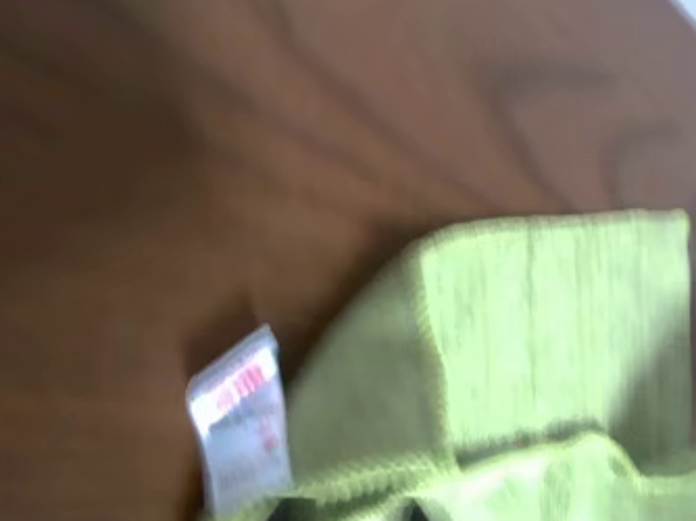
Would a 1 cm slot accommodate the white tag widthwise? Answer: no
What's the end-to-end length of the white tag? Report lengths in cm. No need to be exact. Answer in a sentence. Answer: Tip to tip, the white tag measures about 4 cm.
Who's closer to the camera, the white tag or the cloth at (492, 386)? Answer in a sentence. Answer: Weighing the white tag against the cloth at (492, 386) for camera distance, the nearer is the white tag.
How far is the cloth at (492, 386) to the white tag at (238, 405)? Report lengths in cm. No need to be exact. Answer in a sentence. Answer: The cloth at (492, 386) and the white tag at (238, 405) sit about 11 cm from each other.
